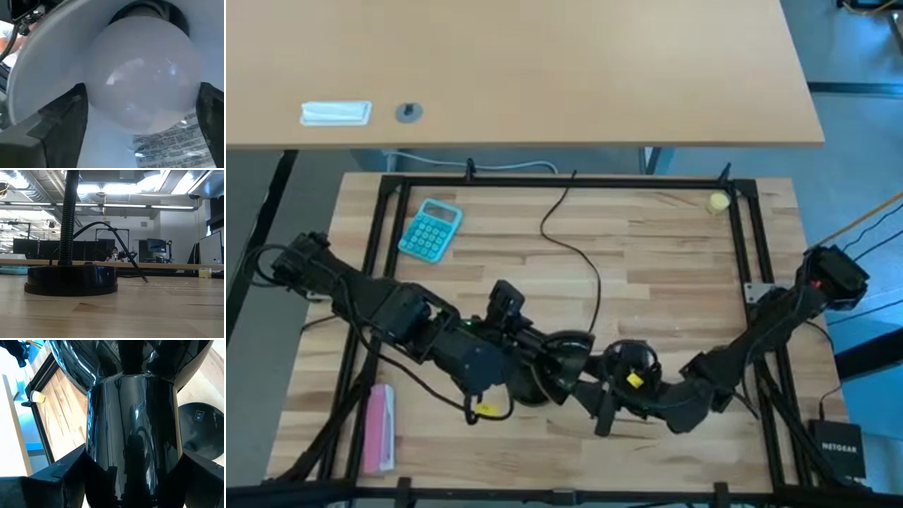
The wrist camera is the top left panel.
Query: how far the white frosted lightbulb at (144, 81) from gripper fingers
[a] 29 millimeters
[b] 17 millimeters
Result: [b] 17 millimeters
